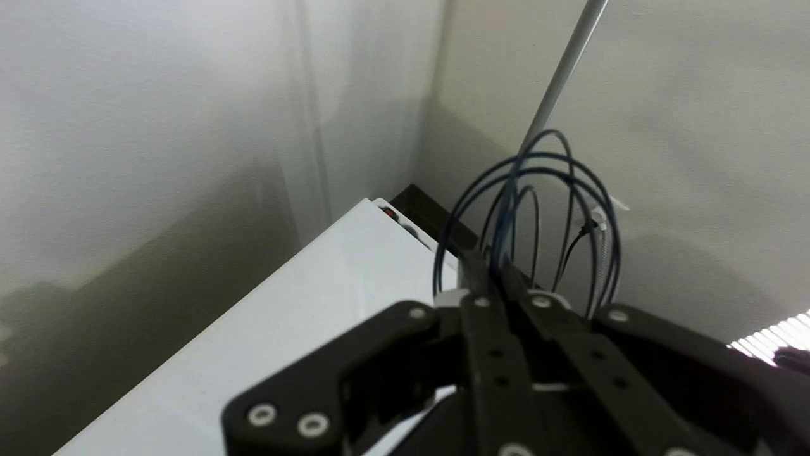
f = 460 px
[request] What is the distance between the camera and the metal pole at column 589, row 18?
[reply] roughly 373 mm
